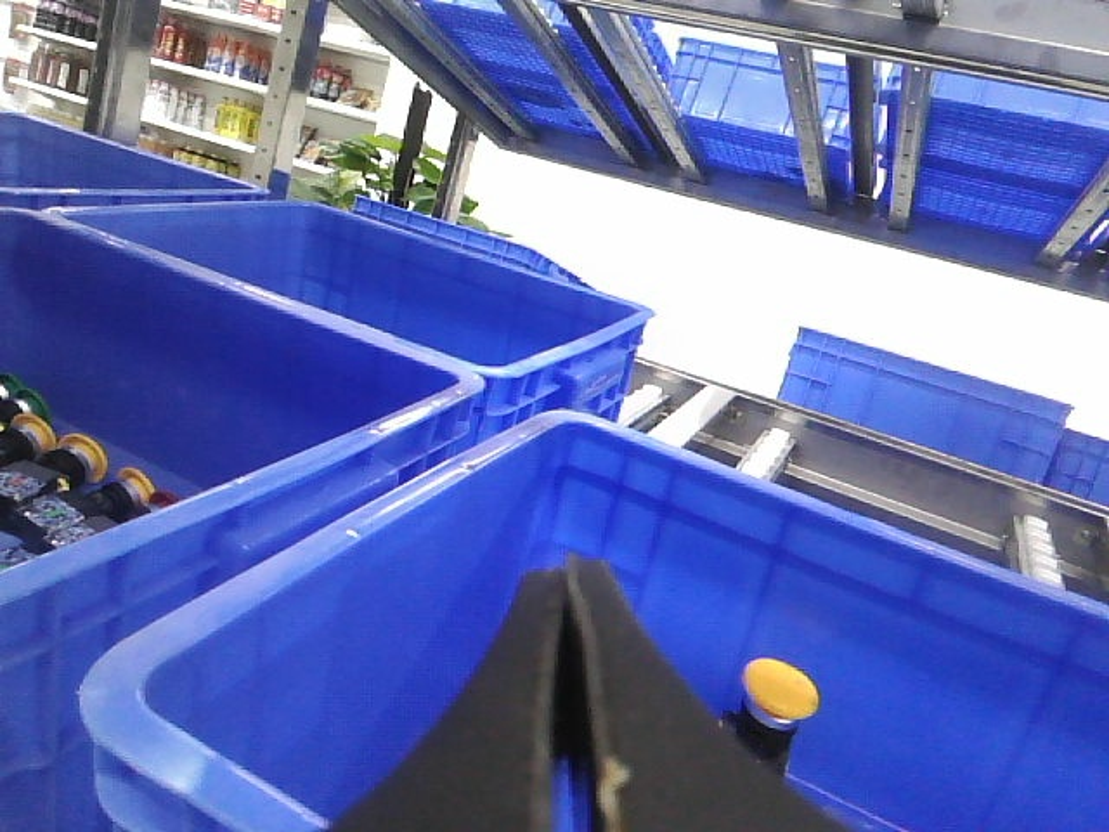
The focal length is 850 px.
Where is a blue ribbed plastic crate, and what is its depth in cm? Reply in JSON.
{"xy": [498, 321], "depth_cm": 84.9}
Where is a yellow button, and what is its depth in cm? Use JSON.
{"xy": [780, 689], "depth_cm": 42.6}
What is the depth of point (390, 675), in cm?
38.3
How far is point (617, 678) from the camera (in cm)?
8.3
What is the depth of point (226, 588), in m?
0.284
